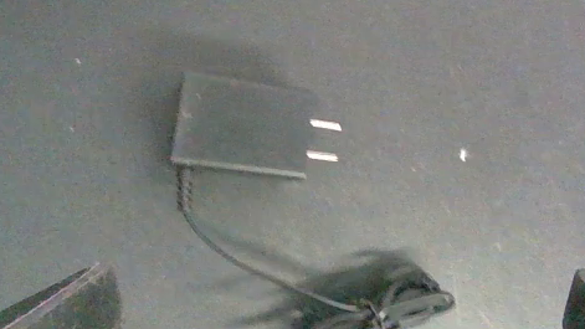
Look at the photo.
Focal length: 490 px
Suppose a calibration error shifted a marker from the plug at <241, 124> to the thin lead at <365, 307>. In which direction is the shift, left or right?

Right

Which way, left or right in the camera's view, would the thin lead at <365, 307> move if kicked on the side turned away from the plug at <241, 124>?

Left

